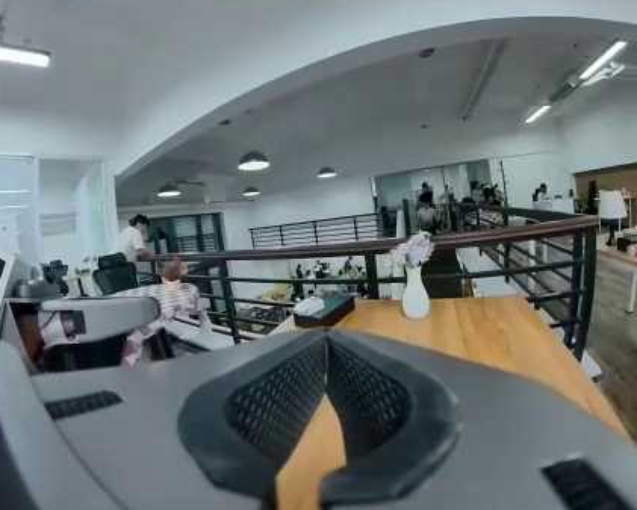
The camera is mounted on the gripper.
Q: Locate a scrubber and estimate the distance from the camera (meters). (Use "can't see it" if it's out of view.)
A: can't see it
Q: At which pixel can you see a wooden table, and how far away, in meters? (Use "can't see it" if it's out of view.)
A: 494,330, 0.63 meters
